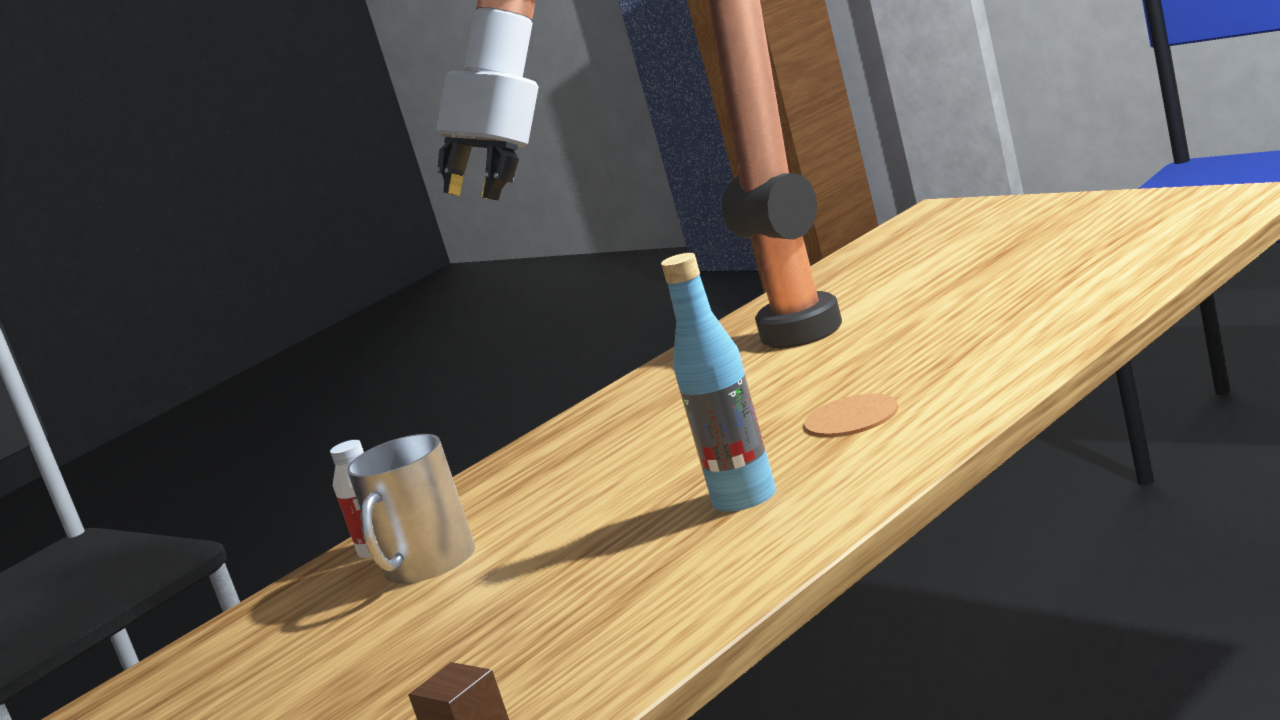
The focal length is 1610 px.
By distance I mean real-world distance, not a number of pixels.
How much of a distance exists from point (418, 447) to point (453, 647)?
260mm

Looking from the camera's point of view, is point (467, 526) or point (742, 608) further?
point (467, 526)

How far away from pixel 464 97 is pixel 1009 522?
5.147 ft

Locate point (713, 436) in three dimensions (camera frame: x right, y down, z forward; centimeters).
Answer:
(6.5, 6.8, 142.5)

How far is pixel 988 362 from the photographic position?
1.621 m

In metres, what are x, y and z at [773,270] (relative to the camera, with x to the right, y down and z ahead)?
(0.151, -0.101, 1.825)

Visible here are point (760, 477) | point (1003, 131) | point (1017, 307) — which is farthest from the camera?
point (1003, 131)

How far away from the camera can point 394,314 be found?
217.51 inches

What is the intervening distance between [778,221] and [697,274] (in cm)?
40.4

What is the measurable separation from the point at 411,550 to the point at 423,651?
0.152 m

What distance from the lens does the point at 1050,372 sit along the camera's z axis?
1551 mm

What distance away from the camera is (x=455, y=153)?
1611mm

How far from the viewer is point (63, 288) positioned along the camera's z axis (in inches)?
191.91

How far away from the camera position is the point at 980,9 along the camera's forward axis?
13.578 ft

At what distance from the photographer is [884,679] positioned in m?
2.433

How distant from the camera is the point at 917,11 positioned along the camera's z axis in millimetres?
4234

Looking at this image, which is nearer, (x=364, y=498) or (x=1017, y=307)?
(x=364, y=498)
